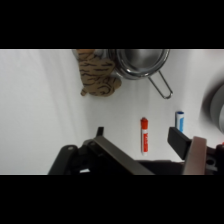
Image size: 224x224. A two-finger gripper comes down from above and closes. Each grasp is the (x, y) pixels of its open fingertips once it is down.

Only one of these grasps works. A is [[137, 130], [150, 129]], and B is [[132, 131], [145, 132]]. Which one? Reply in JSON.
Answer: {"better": "A", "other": "finger_hits_object"}

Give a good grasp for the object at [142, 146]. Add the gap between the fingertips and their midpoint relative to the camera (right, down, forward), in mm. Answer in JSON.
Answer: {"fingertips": [[137, 138], [150, 137]], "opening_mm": 40, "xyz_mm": [96, 74, 364]}

